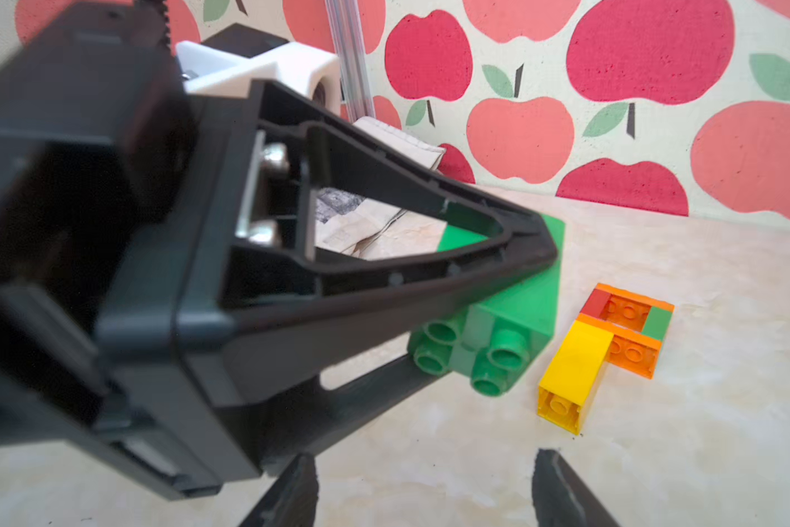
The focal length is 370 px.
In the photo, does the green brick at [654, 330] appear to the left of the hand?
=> no
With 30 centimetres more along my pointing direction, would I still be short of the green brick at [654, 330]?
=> no
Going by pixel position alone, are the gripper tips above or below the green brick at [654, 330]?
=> below
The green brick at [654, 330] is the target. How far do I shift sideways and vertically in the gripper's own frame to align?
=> 18.7 centimetres right, 9.4 centimetres down
